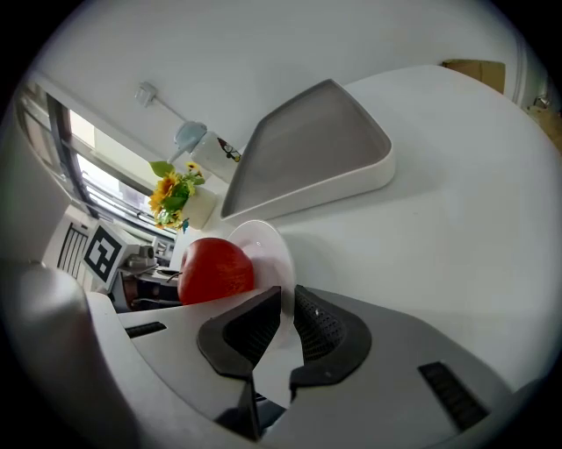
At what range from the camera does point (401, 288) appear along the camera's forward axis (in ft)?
0.226

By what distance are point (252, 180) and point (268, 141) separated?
0.378 feet

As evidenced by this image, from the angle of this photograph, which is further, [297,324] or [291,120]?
[291,120]

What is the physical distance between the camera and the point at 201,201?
32.2 cm

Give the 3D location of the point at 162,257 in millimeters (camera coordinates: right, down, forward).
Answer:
(-2282, 643, 1928)

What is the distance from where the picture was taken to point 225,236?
10.13 inches

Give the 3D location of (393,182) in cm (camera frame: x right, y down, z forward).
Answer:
(10.0, -3.7, 9.9)

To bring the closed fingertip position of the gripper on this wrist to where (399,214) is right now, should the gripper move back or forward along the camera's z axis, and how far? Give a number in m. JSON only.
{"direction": "back", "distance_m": 0.018}

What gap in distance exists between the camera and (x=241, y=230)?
0.502ft

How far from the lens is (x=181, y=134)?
0.660 ft

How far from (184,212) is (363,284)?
368 mm

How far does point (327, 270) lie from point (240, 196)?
204mm

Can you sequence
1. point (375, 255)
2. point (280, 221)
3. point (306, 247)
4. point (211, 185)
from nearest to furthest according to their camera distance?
point (375, 255)
point (306, 247)
point (280, 221)
point (211, 185)

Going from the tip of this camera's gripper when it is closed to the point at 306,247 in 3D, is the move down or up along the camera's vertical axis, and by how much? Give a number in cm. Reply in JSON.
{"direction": "up", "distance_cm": 2.9}

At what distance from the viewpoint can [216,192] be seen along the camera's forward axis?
401mm

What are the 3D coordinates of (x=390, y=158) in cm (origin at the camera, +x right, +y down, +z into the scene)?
(8.2, -5.1, 8.1)

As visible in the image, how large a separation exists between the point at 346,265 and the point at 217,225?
29.3 cm

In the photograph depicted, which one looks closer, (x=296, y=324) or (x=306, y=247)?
(x=296, y=324)

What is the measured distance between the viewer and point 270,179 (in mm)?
207

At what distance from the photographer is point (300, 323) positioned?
88mm

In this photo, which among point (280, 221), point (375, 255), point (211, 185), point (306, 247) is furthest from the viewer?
point (211, 185)

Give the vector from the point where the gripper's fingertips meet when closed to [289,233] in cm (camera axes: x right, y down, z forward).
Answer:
(1.2, -4.1, 4.3)

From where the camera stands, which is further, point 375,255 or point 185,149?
point 185,149

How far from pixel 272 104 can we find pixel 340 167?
1.586 feet

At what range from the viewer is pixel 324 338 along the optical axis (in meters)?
0.065

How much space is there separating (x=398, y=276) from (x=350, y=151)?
0.447 ft

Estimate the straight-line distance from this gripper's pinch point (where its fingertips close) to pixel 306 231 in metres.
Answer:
0.062
